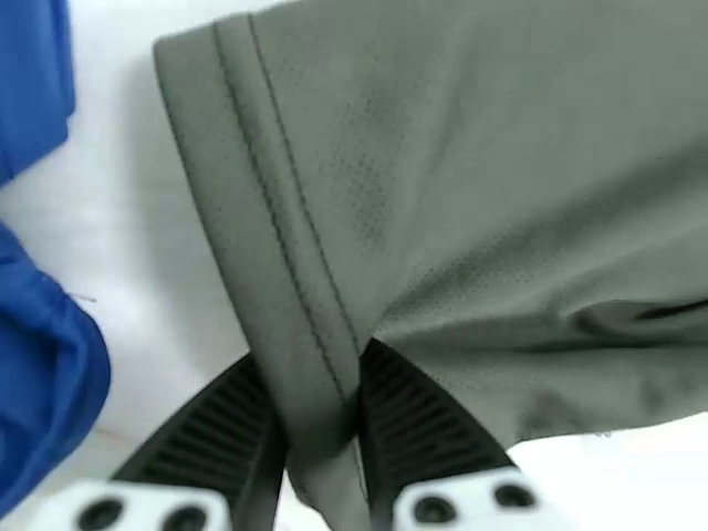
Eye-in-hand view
the spot at <183, 347> depth value (inches): 5.9
the spot at <20, 208> depth value (inches): 4.7
the spot at <676, 507> depth value (inches): 8.7
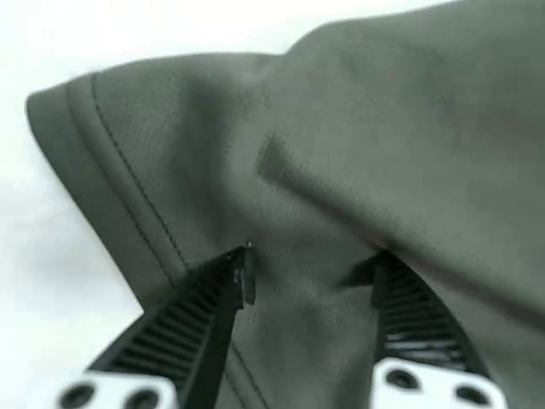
the spot at <345, 38> depth value (inches): 4.3
the spot at <5, 267> depth value (inches): 5.1
the spot at <490, 48> depth value (inches): 4.5
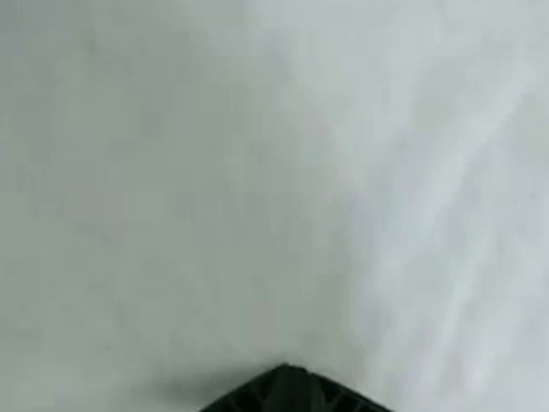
the spot at <135, 165> depth value (inches): 4.8
the spot at <509, 133> depth value (inches): 4.5
the spot at <328, 22> depth value (inches): 4.6
